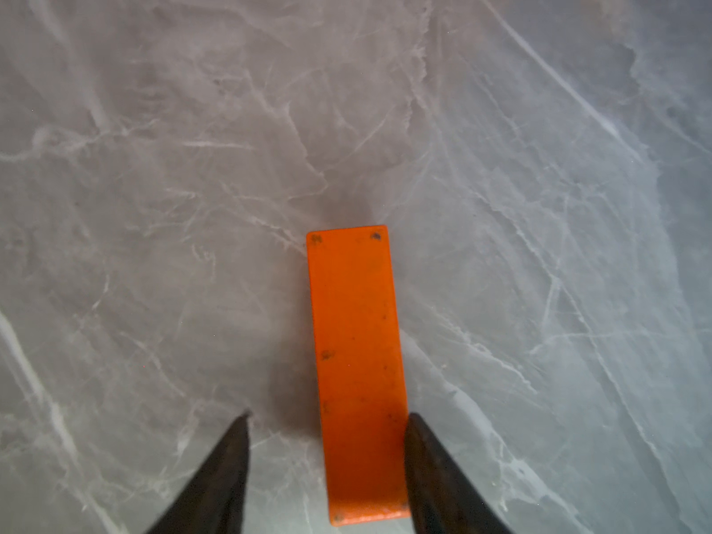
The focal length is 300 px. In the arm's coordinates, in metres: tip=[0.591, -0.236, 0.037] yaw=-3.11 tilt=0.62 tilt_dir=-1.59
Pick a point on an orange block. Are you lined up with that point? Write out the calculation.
Orange block: at (354, 310)
Where the gripper would land if lowered straight down: (328, 428)
Offset right in the picture: about 0.009 m
Offset up in the picture: about 0.036 m
Picture right, in the arm's axes = (cos(yaw), sin(yaw)) = (cos(-3.11), sin(-3.11)) = (-1.000, -0.032)
Picture up, in the arm's axes = (-sin(yaw), cos(yaw)) = (0.032, -1.000)
Move = offset right * picture right + offset up * picture up = 0.009 * (-1.000, -0.032) + 0.036 * (0.032, -1.000) = (-0.008, -0.036) m
Target = tip + move = (0.591, -0.236) + (-0.008, -0.036) = (0.583, -0.272) m
Length of the move = sqrt((-0.008)^2 + (-0.036)^2) = 0.037 m
Lined up (within 0.02 m)? 0.037 >= 0.02, so no
